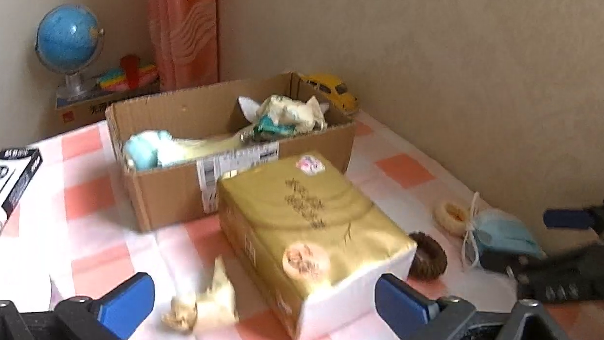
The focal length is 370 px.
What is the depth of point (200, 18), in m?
0.856
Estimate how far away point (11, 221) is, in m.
0.330
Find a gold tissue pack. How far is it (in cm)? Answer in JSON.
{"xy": [308, 225], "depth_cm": 25.0}
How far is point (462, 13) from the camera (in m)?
0.328
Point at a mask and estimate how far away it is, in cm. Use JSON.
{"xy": [506, 234], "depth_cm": 27.7}
